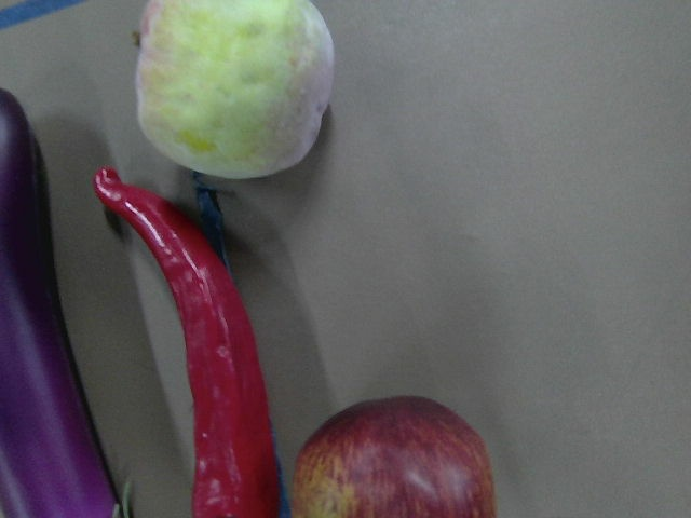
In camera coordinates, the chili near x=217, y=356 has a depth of 0.195 metres.
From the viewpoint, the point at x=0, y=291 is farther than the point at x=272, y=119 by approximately 0.035 metres.
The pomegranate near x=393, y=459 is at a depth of 0.153 metres.
